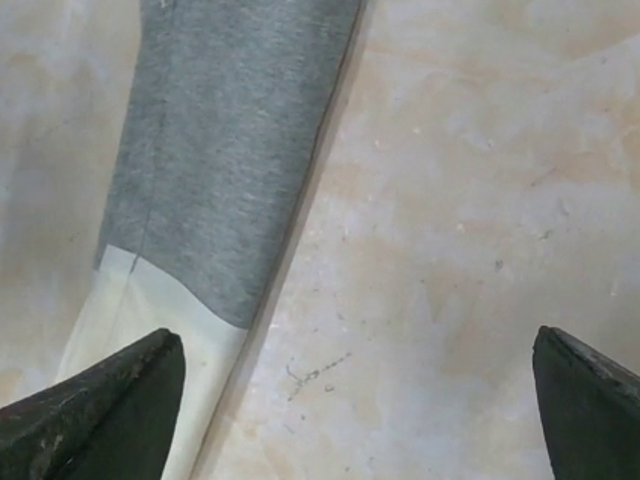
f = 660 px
Is the point at (575, 52) further away from the camera than the point at (229, 258)? No
How far is the point at (584, 427) from me, looking through this camera? ~4.3 inches
Is the gap between the camera and the point at (469, 405) smaller than 15 inches? Yes
Distance, the point at (469, 405) to the point at (575, 52)? ~4.8 inches
